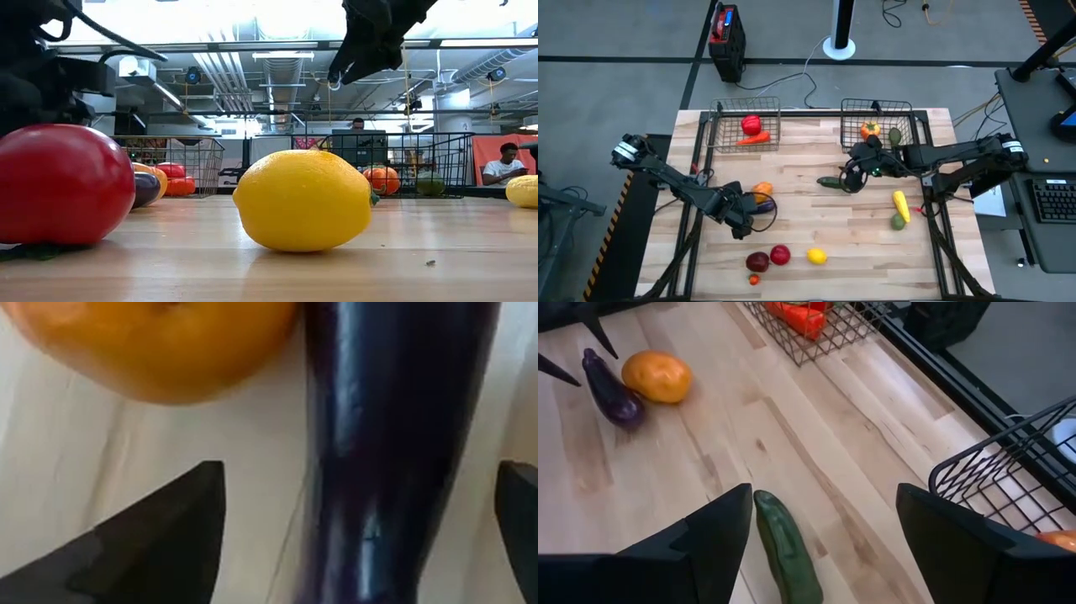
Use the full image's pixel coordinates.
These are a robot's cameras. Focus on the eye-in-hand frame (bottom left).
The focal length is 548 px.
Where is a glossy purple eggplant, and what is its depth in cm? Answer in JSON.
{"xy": [402, 332], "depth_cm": 10.2}
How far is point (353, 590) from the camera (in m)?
0.111
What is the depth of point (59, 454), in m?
0.155
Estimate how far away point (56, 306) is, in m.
0.097
